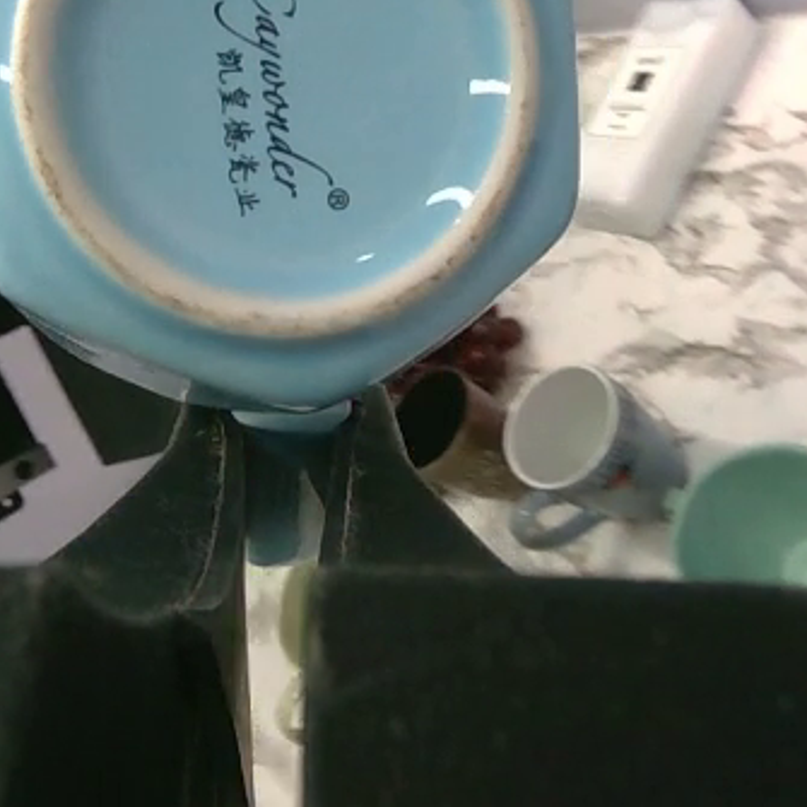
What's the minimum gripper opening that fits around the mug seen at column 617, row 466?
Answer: 7.9cm, roughly.
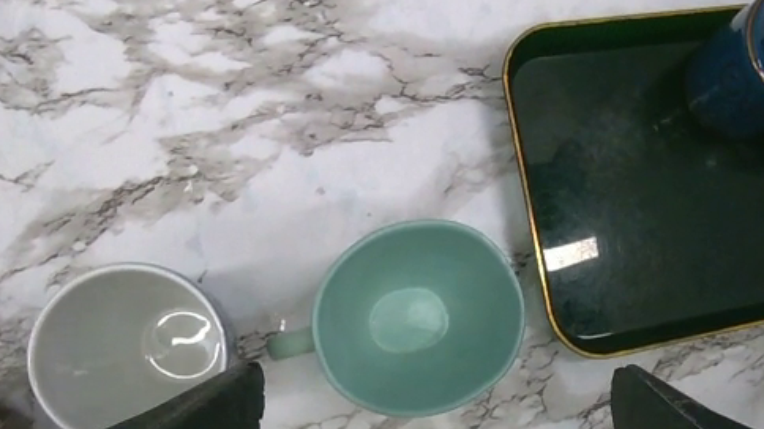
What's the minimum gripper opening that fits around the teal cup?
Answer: 8.7cm, roughly.
